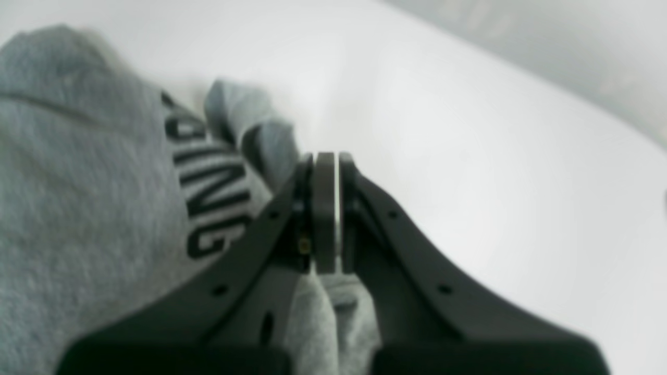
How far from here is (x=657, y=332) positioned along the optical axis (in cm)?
24.9

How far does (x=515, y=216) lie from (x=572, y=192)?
0.081 meters

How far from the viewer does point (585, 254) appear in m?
0.266

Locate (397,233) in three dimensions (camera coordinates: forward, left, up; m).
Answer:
(0.076, -0.017, -0.012)

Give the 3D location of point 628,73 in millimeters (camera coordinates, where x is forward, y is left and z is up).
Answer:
(374, -393, 152)

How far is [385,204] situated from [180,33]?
279 mm

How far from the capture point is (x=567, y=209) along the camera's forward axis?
28.1cm

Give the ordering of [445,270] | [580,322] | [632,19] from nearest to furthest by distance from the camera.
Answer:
1. [445,270]
2. [580,322]
3. [632,19]

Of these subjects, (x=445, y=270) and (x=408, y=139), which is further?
(x=408, y=139)

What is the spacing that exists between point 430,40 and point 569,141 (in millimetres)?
192

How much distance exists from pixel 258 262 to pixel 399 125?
0.797ft

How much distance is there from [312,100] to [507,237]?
219 millimetres

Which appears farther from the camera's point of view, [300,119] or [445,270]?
[300,119]

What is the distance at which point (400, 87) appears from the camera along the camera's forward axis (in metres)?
0.297

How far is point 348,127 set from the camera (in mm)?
269

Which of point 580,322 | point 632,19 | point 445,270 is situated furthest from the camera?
point 632,19

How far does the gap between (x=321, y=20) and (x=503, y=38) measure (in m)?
0.263

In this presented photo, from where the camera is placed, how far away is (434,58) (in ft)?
1.046

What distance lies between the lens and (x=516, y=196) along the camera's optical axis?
0.276 m

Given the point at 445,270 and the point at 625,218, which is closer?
the point at 445,270

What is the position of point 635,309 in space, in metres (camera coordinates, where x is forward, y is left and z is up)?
(0.254, -0.274, -0.110)

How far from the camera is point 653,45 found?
1.115 feet

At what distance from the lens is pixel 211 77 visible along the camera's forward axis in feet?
0.838
